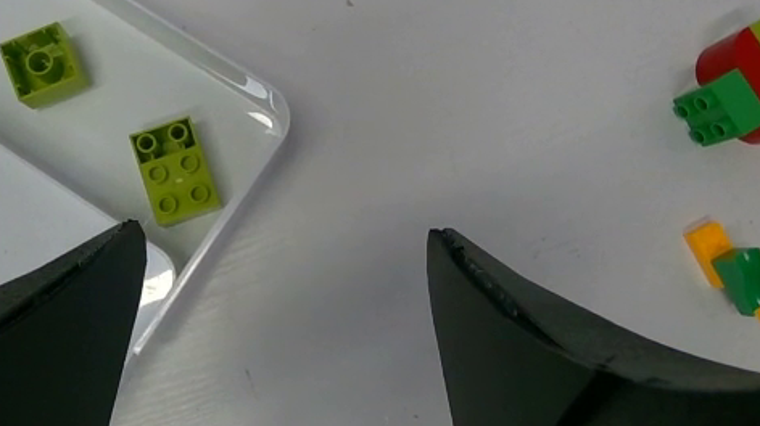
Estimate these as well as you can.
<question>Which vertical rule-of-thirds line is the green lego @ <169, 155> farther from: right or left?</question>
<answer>Right.</answer>
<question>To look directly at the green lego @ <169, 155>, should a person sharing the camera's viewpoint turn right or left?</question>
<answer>Left.</answer>
